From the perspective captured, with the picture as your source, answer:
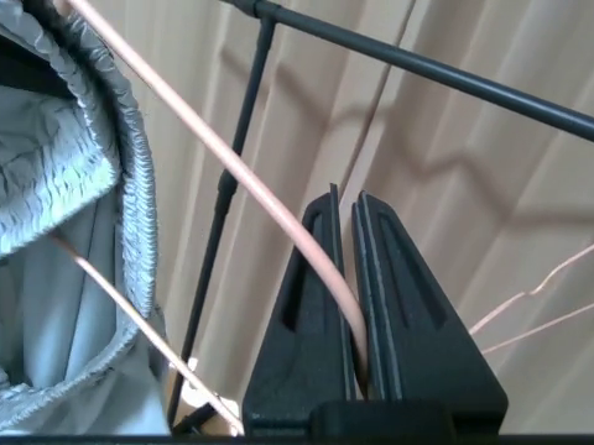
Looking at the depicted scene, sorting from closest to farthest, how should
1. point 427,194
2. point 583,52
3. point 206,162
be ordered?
point 583,52
point 427,194
point 206,162

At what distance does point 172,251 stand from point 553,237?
0.98m

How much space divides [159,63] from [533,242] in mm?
878

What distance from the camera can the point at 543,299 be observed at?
0.65 metres

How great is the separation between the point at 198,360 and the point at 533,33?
124.0cm

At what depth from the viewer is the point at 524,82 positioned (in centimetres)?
57.0

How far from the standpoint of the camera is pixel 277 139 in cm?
84.3

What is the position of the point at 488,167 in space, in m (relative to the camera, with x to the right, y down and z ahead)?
(0.310, -0.089, 0.638)

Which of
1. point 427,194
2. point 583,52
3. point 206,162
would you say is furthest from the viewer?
point 206,162

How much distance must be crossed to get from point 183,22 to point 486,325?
874 mm

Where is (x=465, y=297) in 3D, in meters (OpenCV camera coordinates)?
(0.311, 0.138, 0.727)

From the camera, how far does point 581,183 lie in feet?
1.86

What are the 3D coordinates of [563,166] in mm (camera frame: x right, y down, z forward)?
(393, -83, 572)

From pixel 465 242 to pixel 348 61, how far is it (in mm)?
382

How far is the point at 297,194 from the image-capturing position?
0.86 m

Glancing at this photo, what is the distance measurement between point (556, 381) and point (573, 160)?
38.5 cm

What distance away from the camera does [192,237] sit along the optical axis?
44.19 inches

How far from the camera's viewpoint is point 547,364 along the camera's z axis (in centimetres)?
67.2

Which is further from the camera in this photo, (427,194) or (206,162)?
(206,162)

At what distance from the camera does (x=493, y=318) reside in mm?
696

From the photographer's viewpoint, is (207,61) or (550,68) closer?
(550,68)

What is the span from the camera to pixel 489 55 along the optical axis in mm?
587

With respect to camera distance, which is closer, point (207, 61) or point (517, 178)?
point (517, 178)
